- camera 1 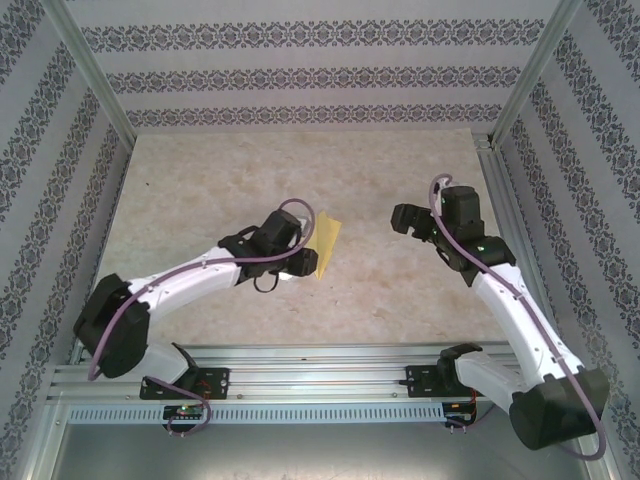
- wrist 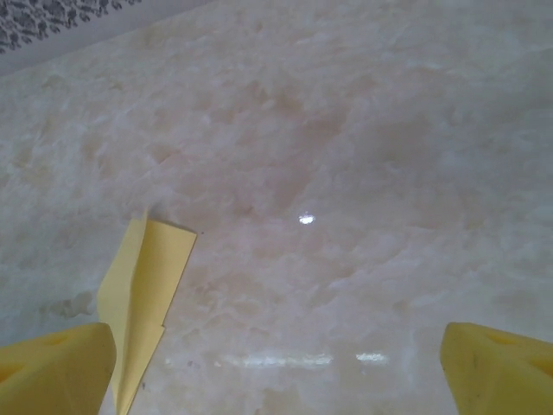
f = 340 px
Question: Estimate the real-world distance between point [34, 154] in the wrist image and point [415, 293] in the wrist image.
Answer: 0.527 meters

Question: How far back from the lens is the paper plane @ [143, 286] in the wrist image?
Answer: 0.351 meters

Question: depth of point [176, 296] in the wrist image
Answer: 0.335 meters

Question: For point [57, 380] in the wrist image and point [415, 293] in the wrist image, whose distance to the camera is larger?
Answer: point [415, 293] in the wrist image

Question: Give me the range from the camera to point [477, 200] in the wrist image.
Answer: 0.284 meters

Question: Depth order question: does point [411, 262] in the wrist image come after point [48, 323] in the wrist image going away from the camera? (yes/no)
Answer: no

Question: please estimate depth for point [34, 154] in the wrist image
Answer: 0.484 meters

